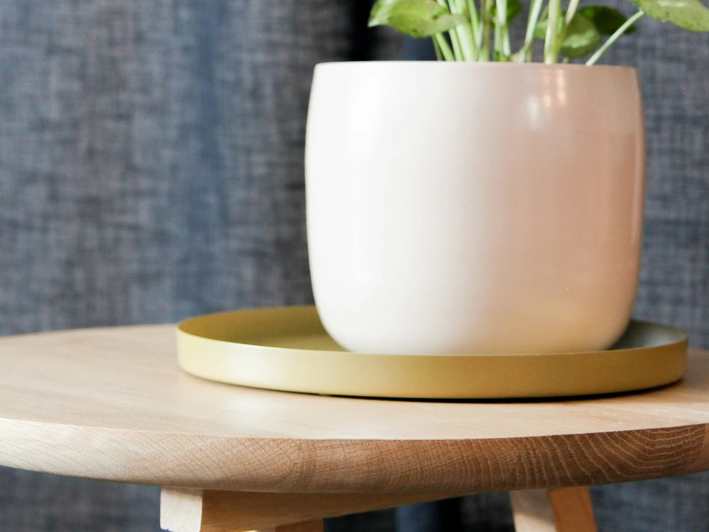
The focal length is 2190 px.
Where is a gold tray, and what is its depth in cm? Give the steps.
Position in the image: (410, 377)
Edges: (177, 350), (680, 373)
Apparent span = √((680 - 177)² + (373 - 350)²) = 504 px
Real span ≈ 20.1 cm
Distance from the camera = focal length · real span / apparent span = 2190 · 20.1 / 504 = 87.3 cm
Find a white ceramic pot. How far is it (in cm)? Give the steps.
Position in the image: (474, 205)
Edges: (309, 202), (641, 208)
Apparent span = √((641 - 309)² + (208 - 202)²) = 332 px
Real span ≈ 13.5 cm
Distance from the camera = focal length · real span / apparent span = 2190 · 13.5 / 332 = 89.1 cm
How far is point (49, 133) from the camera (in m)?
1.28
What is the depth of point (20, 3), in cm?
129.5
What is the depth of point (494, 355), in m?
0.87
